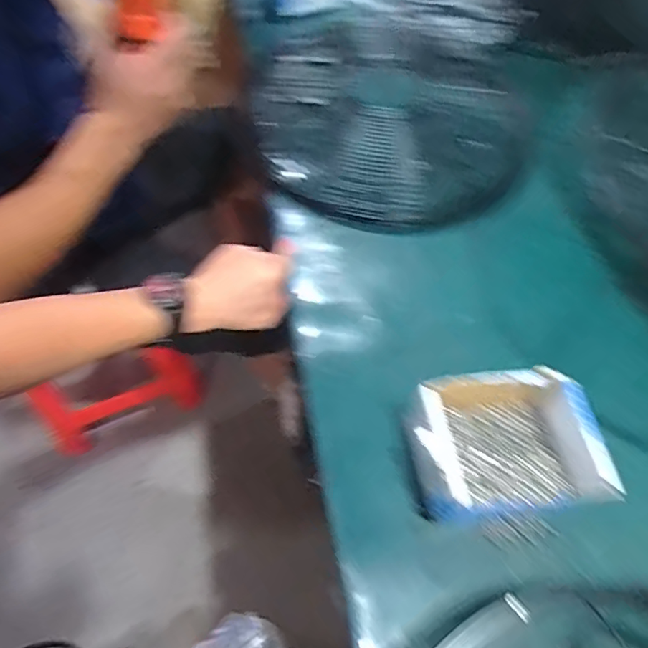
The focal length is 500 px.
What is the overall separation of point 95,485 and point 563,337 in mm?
1030

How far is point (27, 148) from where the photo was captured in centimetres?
66.3

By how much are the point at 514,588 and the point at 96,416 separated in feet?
3.303

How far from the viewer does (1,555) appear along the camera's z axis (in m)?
1.039

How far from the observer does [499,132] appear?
0.702m

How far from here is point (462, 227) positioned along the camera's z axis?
630 mm

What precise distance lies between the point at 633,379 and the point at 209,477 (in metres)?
0.867

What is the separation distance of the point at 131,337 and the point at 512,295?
0.436m

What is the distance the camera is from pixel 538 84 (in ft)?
2.471

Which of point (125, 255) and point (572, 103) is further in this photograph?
point (125, 255)

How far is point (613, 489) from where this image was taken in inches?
15.43

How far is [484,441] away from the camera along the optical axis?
45.9 cm

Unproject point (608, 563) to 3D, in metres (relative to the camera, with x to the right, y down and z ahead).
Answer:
(0.234, 0.198, 0.413)

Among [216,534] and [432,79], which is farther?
[216,534]

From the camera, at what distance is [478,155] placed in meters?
0.680

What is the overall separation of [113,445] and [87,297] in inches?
33.75

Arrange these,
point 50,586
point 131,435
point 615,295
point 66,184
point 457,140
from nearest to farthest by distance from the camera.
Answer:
point 66,184 < point 615,295 < point 457,140 < point 50,586 < point 131,435

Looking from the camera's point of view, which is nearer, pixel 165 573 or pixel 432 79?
pixel 432 79

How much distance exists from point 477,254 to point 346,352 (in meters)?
0.220

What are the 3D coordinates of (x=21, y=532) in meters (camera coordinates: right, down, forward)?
(-0.649, 0.447, 1.067)

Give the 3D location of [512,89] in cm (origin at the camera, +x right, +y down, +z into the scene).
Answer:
(28.1, -34.9, 74.3)

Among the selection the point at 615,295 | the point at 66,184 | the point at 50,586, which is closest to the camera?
the point at 66,184

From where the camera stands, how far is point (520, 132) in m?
0.707
